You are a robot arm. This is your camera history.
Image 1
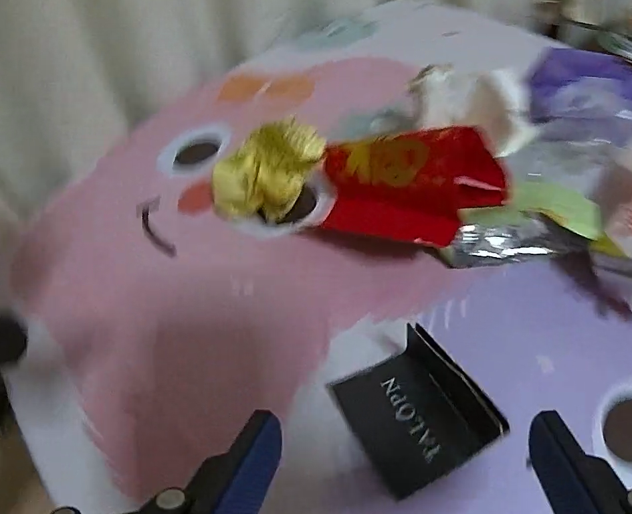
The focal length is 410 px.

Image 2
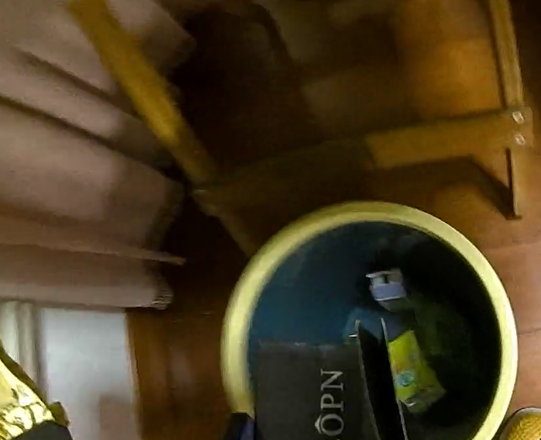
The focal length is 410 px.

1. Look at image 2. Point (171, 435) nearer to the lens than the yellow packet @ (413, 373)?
no
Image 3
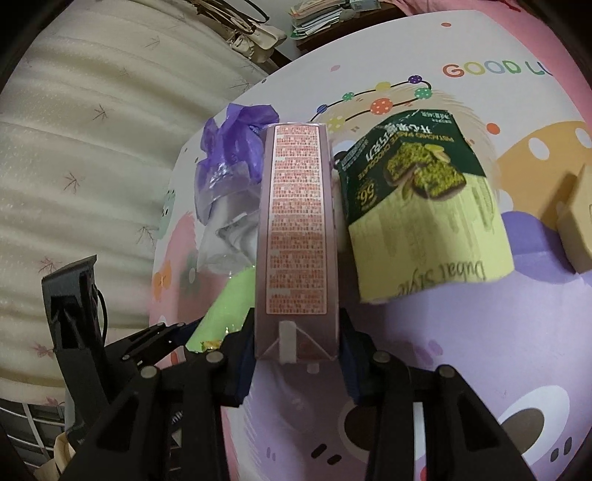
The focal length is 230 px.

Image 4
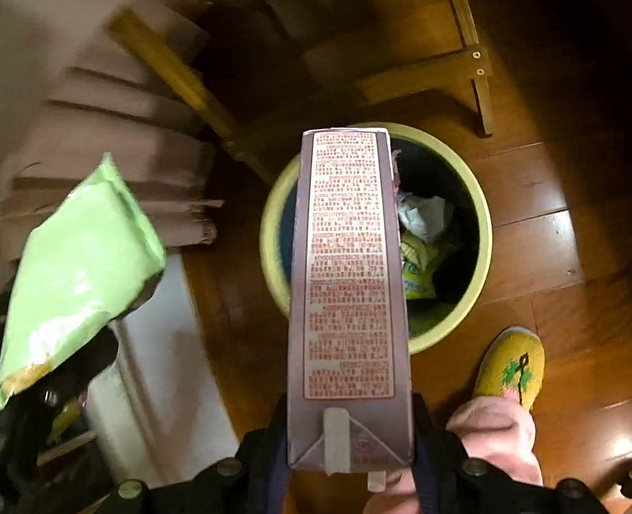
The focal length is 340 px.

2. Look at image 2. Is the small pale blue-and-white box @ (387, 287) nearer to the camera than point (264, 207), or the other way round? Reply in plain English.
That's the small pale blue-and-white box @ (387, 287).
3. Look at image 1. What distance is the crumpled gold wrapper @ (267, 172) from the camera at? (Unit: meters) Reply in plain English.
Estimated at 0.236 meters.
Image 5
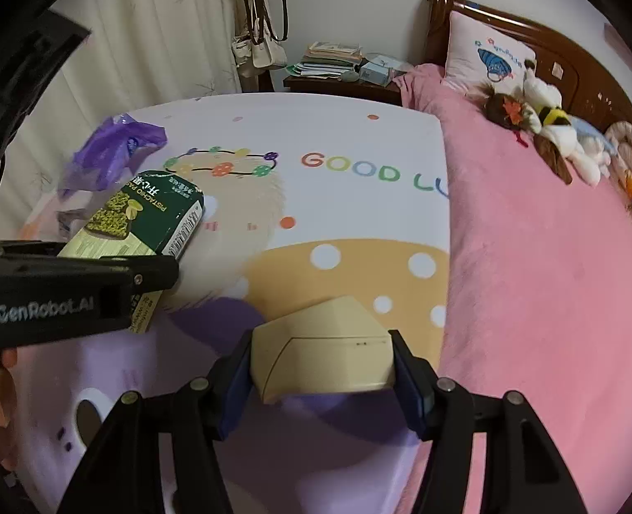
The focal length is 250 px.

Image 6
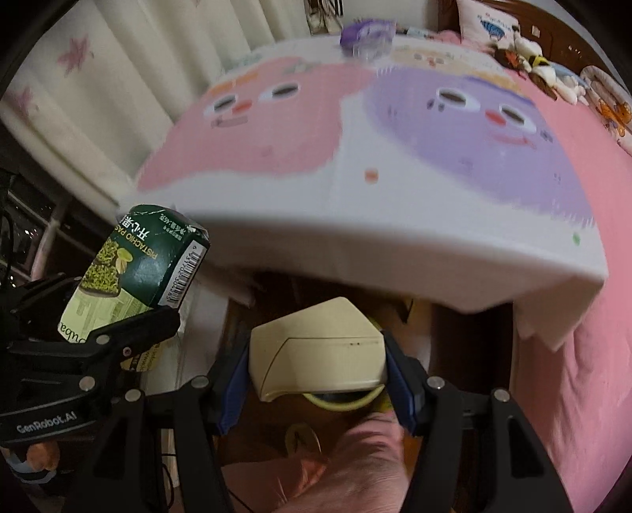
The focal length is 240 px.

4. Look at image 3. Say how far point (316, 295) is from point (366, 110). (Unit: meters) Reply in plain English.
About 0.156 meters, straight-line.
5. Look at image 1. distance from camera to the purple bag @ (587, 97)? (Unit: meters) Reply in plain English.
Roughly 0.211 meters.
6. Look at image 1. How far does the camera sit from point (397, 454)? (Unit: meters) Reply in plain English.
Depth: 0.163 meters.
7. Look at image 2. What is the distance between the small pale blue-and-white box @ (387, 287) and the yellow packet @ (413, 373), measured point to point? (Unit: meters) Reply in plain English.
0.121 meters
